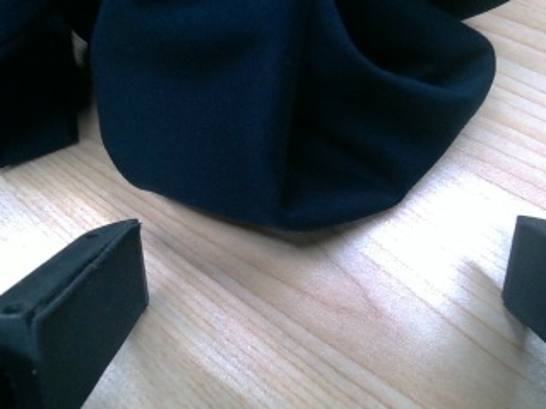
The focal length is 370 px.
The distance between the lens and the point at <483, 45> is 4.2 inches.
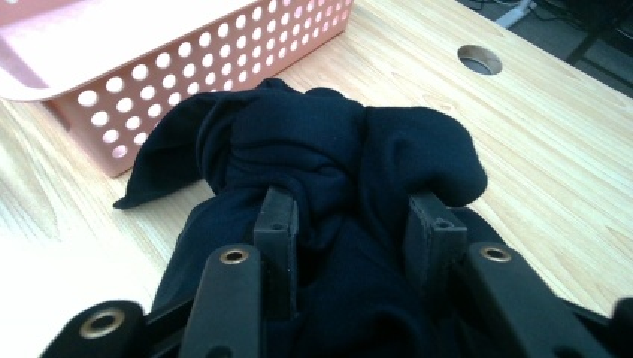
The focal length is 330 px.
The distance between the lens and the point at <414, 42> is 13.8 inches.
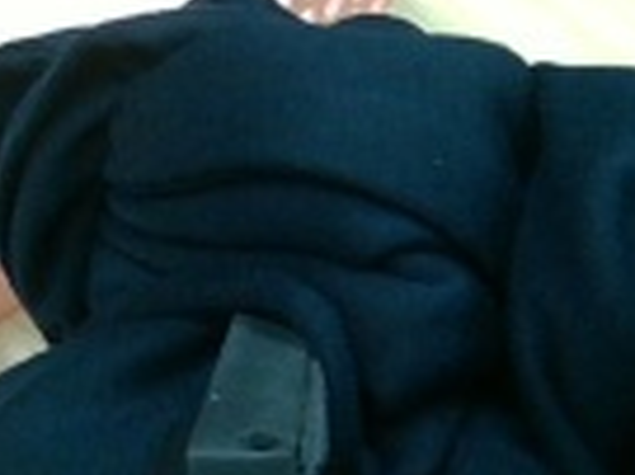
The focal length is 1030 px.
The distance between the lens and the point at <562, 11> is 18.3 inches.
